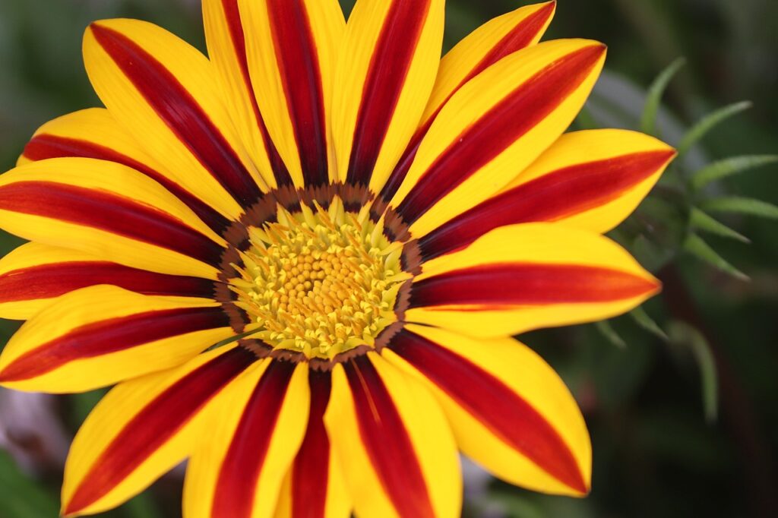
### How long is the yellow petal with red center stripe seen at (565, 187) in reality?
1.2 in.

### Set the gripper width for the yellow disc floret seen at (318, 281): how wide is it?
0.8 in.

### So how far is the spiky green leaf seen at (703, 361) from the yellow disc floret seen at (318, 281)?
2.0 in.

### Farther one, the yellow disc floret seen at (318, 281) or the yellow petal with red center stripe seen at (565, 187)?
The yellow disc floret.

